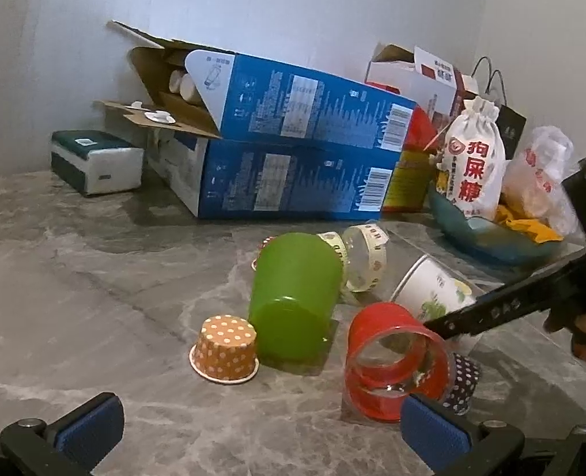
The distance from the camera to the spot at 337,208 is 628mm.
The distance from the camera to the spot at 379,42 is 876mm.
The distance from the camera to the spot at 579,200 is 237mm.
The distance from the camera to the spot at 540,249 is 576mm.
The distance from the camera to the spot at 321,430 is 253mm.
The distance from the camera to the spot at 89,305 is 313mm.
